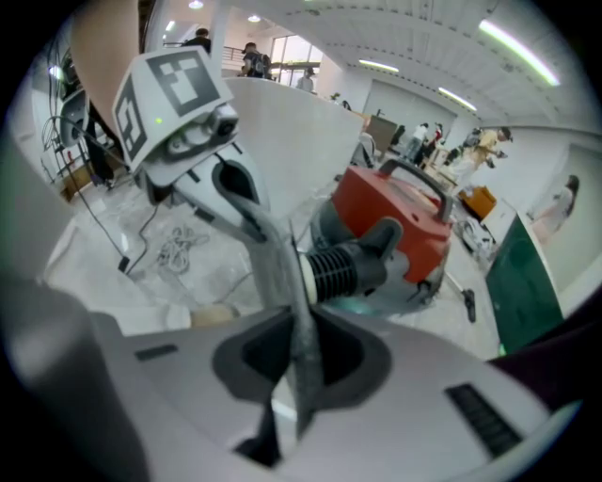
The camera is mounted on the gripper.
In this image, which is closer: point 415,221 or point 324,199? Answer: point 415,221
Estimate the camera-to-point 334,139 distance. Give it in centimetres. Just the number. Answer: 79.9
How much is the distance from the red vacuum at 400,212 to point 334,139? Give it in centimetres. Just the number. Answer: 90.1
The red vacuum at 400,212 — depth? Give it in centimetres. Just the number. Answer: 13.4
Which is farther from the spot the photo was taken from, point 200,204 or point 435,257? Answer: point 435,257
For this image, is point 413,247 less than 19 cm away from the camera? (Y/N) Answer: Y
